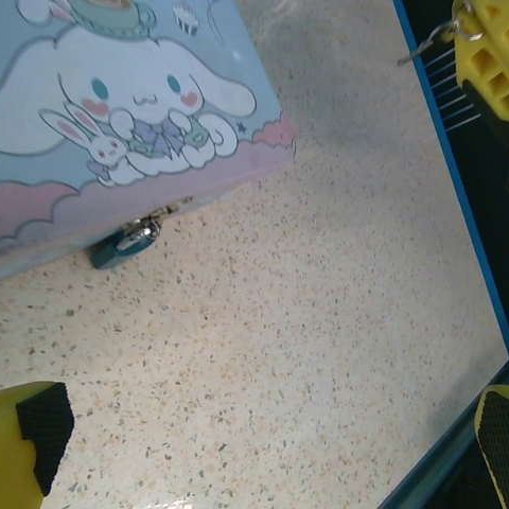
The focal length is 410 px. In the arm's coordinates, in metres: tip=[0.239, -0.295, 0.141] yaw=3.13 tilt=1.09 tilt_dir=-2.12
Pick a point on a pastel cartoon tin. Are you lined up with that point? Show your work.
Pastel cartoon tin: pixel (86, 118)
Spot straight below the gripper: (66, 412)
Gap right in the image ≈ -0.037 m (measured in the arm's xy plane; from this camera angle, the point appears right of the landing spot)
Gap up in the image ≈ 0.093 m
Image right, in the arm's axes = (cos(yaw), sin(yaw)) = (cos(3.13), sin(3.13)) = (-1.000, 0.012)
Image up, in the arm's axes = (-sin(yaw), cos(yaw)) = (-0.012, -1.000)
Move = gap right × image right + gap up × image up = -0.037 × (-1.000, 0.012) + 0.093 × (-0.012, -1.000) = (0.036, -0.093) m
Target = tip + move = (0.239, -0.295) + (0.036, -0.093) = (0.275, -0.388) m
Length of the move = √(0.036² + (-0.093)²) = 0.100 m
Lined up (within 0.02 m)? 0.100 ≥ 0.02, so no
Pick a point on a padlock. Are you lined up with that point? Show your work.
Padlock: pixel (124, 242)
Spot straight below the gripper: (66, 412)
Gap right in the image ≈ 0.000 m
Gap up in the image ≈ 0.071 m
Image right, in the arm's axes = (cos(yaw), sin(yaw)) = (cos(3.13), sin(3.13)) = (-1.000, 0.012)
Image up, in the arm's axes = (-sin(yaw), cos(yaw)) = (-0.012, -1.000)
Move = gap right × image right + gap up × image up = 0.000 × (-1.000, 0.012) + 0.071 × (-0.012, -1.000) = (-0.001, -0.071) m
Target = tip + move = (0.239, -0.295) + (-0.001, -0.071) = (0.238, -0.366) m
Length of the move = √((-0.001)² + (-0.071)²) = 0.071 m
Lined up (within 0.02 m)? 0.071 ≥ 0.02, so no
